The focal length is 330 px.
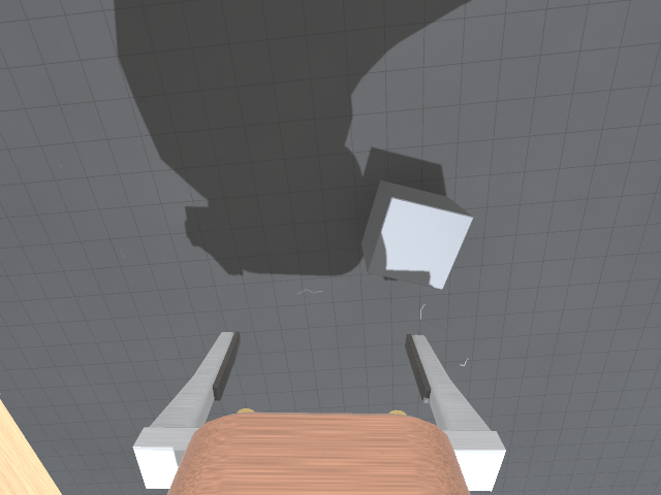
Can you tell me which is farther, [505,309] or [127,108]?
[505,309]

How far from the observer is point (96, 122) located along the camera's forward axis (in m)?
0.12

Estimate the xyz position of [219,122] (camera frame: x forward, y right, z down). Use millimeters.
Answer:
(125, -42, -48)

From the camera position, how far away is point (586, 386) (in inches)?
6.84

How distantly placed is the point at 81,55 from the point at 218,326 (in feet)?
0.40

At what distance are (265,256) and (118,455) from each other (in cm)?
16.7

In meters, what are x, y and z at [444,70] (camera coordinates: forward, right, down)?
(0.117, 0.041, -0.064)

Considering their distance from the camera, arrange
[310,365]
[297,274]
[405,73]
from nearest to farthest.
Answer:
[405,73]
[297,274]
[310,365]

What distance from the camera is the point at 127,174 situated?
133 mm

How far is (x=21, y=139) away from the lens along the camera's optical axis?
0.13 meters

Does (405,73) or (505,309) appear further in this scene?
(505,309)

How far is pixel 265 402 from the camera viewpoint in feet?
0.59

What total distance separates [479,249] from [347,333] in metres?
0.07

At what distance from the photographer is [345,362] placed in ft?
0.56

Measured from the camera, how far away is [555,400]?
0.18 m

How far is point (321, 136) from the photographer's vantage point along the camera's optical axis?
0.13 m

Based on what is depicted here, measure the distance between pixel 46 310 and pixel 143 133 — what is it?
0.344 feet
